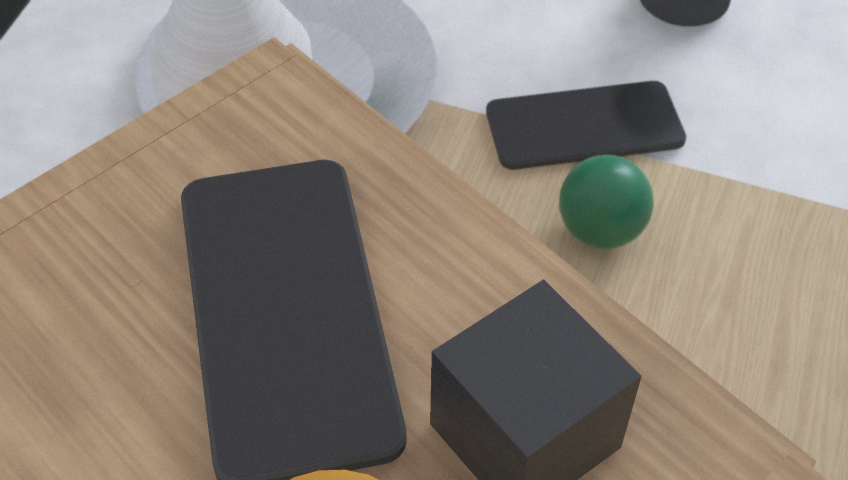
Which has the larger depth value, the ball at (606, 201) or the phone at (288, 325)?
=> ball
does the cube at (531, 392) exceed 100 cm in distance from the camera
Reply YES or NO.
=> NO
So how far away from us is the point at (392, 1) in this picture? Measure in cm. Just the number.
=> 100.0
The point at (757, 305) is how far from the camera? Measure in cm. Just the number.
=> 83.3
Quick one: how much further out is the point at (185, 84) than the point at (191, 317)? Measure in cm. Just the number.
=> 15.4
